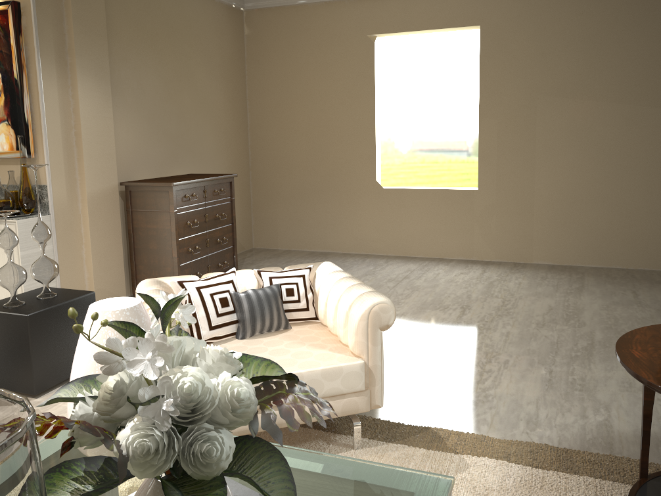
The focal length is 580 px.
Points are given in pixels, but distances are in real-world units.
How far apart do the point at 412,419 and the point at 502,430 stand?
336mm

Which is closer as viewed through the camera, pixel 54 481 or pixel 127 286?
pixel 54 481

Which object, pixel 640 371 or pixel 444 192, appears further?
pixel 444 192

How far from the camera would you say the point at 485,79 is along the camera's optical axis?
4.69 m

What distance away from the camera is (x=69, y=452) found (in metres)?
7.95

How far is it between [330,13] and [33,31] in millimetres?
2611

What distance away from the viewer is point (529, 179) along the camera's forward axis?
4.72 m

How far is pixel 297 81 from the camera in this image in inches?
208

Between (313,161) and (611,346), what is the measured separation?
314cm

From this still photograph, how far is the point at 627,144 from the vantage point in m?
4.41

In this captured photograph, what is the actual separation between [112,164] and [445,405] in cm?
264

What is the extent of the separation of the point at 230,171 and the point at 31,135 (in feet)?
6.93

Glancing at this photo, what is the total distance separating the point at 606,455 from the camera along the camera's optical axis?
1979mm

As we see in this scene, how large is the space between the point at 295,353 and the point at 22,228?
6.81 ft

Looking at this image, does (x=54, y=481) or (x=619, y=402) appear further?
(x=619, y=402)

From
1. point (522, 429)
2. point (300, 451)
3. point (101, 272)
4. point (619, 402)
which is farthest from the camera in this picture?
point (300, 451)

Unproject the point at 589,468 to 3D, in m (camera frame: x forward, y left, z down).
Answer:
(1.91, -0.83, 0.71)

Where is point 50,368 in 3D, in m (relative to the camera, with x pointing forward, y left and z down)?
(2.59, 1.23, 0.53)

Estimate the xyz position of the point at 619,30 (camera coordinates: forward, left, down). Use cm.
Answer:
(428, -217, -163)

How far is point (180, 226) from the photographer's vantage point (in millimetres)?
3886

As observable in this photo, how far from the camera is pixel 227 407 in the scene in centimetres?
103

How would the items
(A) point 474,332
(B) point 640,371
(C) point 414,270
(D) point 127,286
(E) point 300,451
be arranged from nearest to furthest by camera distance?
(B) point 640,371 → (A) point 474,332 → (D) point 127,286 → (C) point 414,270 → (E) point 300,451

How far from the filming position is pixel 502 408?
235 cm
